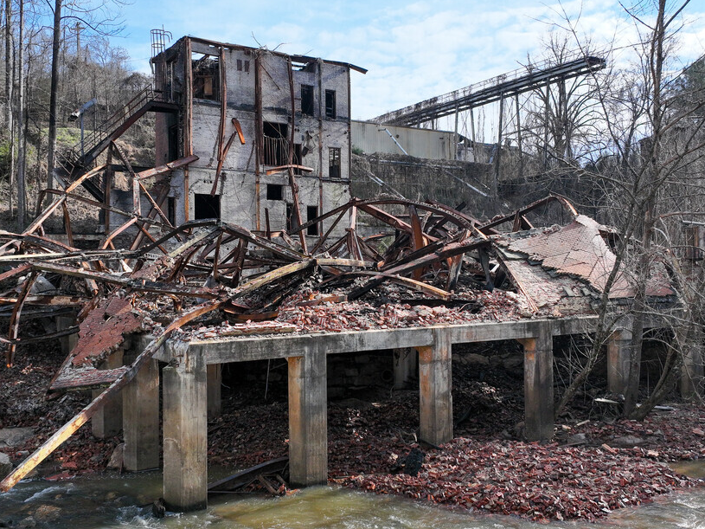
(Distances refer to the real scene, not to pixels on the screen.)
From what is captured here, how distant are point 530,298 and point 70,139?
27.8 metres

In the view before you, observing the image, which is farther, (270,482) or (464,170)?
(464,170)

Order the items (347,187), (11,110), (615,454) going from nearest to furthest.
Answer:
(615,454) < (11,110) < (347,187)

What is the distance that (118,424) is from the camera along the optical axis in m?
11.5

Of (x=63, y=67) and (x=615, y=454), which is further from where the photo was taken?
(x=63, y=67)

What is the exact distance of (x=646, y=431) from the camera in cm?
1190

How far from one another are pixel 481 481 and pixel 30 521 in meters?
6.14

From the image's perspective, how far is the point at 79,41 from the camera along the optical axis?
35880mm

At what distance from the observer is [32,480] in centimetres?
967

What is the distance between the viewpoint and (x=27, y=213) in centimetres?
2300

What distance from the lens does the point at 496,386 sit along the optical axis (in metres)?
14.4

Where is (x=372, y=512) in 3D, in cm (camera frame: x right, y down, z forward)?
(26, 333, 856)

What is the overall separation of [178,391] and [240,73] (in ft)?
57.5

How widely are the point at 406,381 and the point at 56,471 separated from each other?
7.69 metres

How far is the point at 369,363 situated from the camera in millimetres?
14841

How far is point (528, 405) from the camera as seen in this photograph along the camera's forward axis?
1166cm

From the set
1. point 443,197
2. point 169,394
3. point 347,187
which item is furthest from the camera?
point 443,197

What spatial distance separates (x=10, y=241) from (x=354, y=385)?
8.00 metres

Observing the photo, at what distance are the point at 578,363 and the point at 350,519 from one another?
6.04 meters

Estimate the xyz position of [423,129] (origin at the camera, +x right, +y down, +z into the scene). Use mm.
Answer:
(4005, -7711, 36466)

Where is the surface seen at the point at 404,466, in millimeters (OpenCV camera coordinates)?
(796, 3138, 9928)

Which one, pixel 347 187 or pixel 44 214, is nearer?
pixel 44 214

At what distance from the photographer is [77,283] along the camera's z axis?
14.8 m
